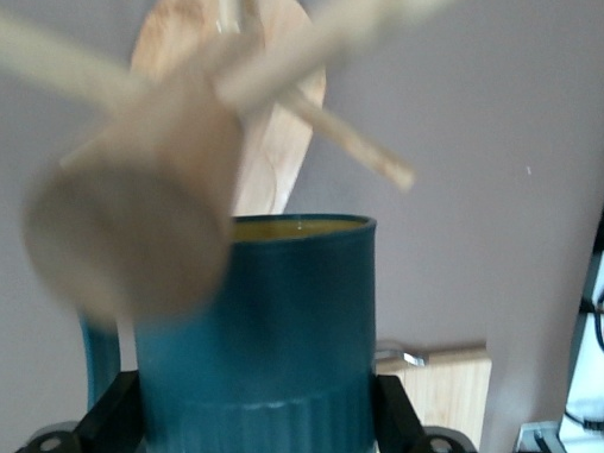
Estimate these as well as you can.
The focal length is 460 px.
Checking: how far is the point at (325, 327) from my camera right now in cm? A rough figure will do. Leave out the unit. 12
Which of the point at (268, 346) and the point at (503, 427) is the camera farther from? point at (503, 427)
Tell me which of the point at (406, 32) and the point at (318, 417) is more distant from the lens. point at (406, 32)
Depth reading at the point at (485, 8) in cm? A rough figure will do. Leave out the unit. 32
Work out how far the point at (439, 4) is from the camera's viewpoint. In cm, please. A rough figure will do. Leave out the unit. 31
